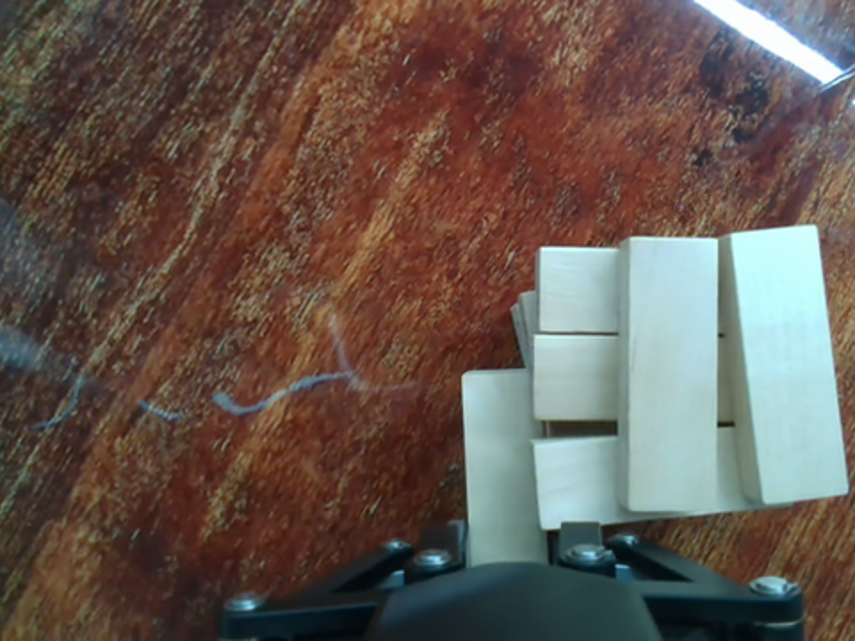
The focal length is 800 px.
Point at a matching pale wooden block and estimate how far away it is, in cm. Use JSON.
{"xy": [773, 300], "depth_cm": 22.4}
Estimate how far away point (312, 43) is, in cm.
31.7
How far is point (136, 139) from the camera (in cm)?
30.9
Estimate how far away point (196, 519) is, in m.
0.306
